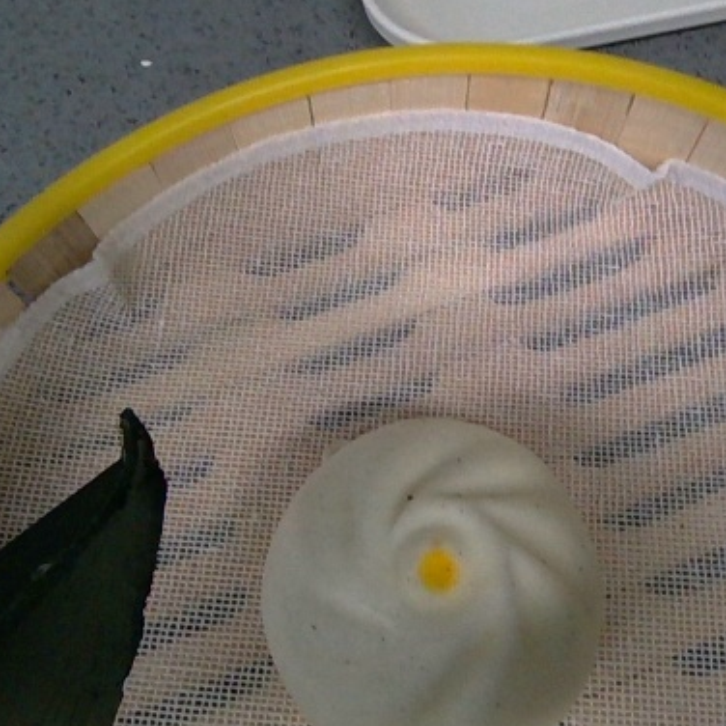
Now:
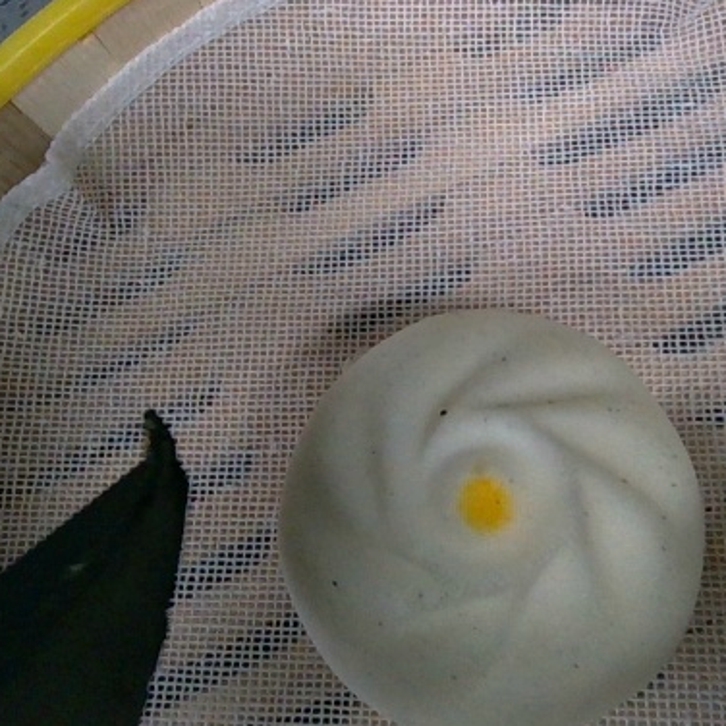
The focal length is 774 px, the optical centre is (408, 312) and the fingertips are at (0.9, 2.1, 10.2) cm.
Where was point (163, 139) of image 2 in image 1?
[187, 248]
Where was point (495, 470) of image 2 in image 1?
[448, 544]
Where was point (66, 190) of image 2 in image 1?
[103, 283]
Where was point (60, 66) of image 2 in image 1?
[120, 186]
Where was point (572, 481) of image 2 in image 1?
[505, 558]
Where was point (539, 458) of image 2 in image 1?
[481, 538]
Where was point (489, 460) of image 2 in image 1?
[444, 537]
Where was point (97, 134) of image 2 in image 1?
[135, 239]
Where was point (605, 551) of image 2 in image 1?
[527, 615]
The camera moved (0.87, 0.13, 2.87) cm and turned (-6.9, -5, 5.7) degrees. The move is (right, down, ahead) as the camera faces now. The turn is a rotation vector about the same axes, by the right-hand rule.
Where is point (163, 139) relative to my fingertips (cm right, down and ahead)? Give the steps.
Match in image 1: (187, 248)
Lens distortion: small
Without the rotation = (187, 248) rotated by (6.9, 5, -5.7) degrees = (246, 174)
Parallax in x = 246 - 163 = 83 px
Pixels from centre = 246 - 408 = -162 px
Depth = (focal length * move right - pixels from centre * move ahead) / parallax = (774 * 0.87 - (-162) * 2.87) / 83 = (673.38 - (-464.94)) / 83 = 1138.32 / 83 = 13.7 cm
Right of the camera = (x - centre x) * depth / focal length = (163 - 408) * 13.7 / 774 = -4.3 cm
Down from the camera = (y - centre y) * depth / focal length = (139 - 312) * 13.7 / 774 = -3.1 cm
Offset = (right, down, depth) - fingertips = (-4.3, -3.1, 13.7) - (0.9, 2.1, 10.2) = (-5.2, -5.2, 3.5) cm
If I closed now, would that point be between the fingertips? no
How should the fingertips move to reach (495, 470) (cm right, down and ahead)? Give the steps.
Match in image 1: (448, 544)
Lens distortion: small
Without the rotation = (448, 544) rotated by (6.9, 5, -5.7) degrees = (532, 439)
Parallax in x = 532 - 495 = 37 px
Pixels from centre = 532 - 408 = 124 px
Depth = (focal length * move right - pixels from centre * move ahead) / parallax = (774 * 0.87 - 124 * 2.87) / 37 = (673.38 - 355.88) / 37 = 317.5 / 37 = 8.6 cm
Right of the camera = (x - centre x) * depth / focal length = (495 - 408) * 8.6 / 774 = 1.0 cm
Down from the camera = (y - centre y) * depth / focal length = (470 - 312) * 8.6 / 774 = 1.8 cm
Offset = (right, down, depth) - fingertips = (1.0, 1.8, 8.6) - (0.9, 2.1, 10.2) = (0.1, -0.3, -1.6) cm
If I closed now, would that point be between the fingertips? maybe
